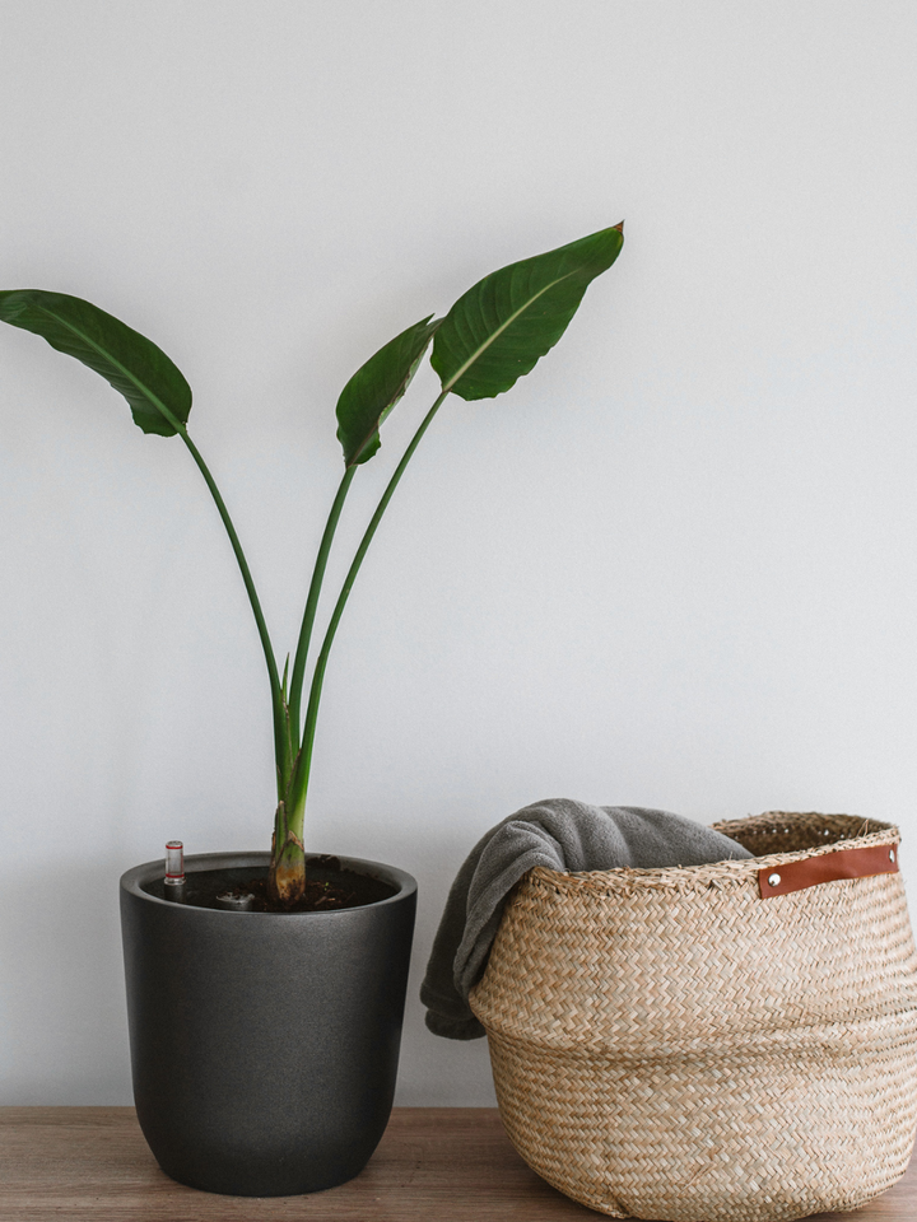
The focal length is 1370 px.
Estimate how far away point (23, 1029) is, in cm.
111.1
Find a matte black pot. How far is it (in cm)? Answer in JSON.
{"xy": [264, 1031], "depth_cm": 91.8}
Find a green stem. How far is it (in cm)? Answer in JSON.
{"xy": [330, 633], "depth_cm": 100.0}
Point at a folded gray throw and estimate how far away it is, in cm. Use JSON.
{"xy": [550, 849], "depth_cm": 93.5}
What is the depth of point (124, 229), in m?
1.12
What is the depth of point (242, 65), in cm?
111.8
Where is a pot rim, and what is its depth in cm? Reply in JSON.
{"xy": [261, 858], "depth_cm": 105.7}
